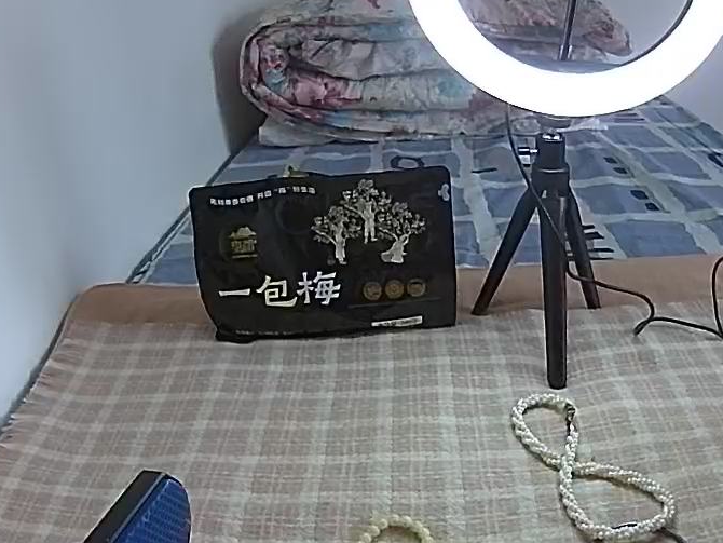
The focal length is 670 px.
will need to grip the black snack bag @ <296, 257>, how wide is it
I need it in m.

0.144 m

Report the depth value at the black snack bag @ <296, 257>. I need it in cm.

58.3 cm

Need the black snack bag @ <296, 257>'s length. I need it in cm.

23.6 cm

